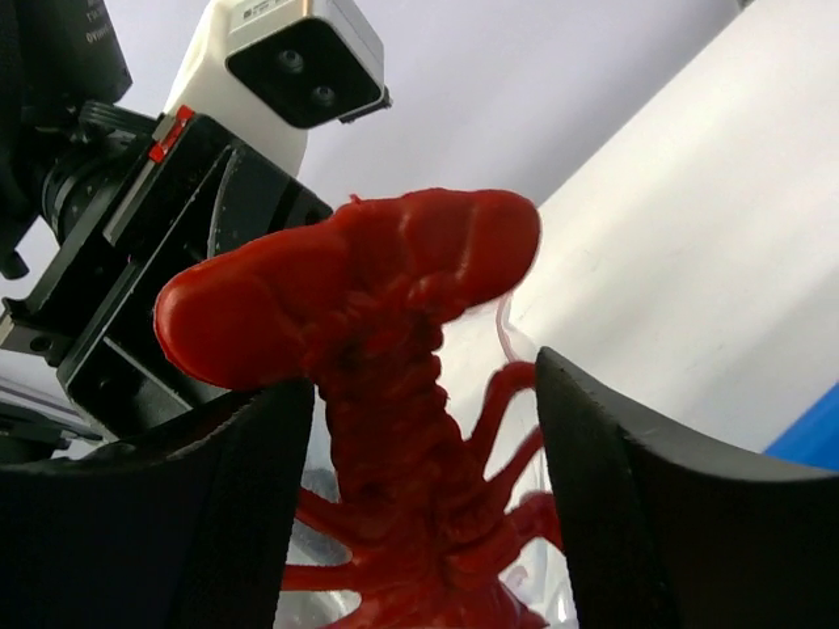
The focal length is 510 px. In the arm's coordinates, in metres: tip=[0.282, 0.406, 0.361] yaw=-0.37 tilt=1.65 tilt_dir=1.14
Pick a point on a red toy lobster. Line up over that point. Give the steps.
Red toy lobster: pixel (382, 329)
Where the gripper would land: (732, 605)
Offset right in the image ≈ 0.009 m, after correcting for the viewing angle (in raw pixels, the point is left of the landing spot)
Offset up in the image ≈ -0.007 m, after correcting for the viewing angle (in raw pixels, the point is above the landing spot)
Image right, in the arm's axes = (cos(yaw), sin(yaw)) = (cos(-0.37), sin(-0.37)) = (0.932, -0.362)
Image up, in the arm's axes = (-sin(yaw), cos(yaw)) = (0.362, 0.932)
Move = offset right × image right + offset up × image up = 0.009 × (0.932, -0.362) + (-0.007) × (0.362, 0.932) = (0.006, -0.010) m
New position = tip + move = (0.282, 0.406) + (0.006, -0.010) = (0.288, 0.396) m
Length of the move = √(0.006² + (-0.010)²) = 0.012 m
Lined up before the move (within 0.02 m)? 0.012 < 0.02, so yes
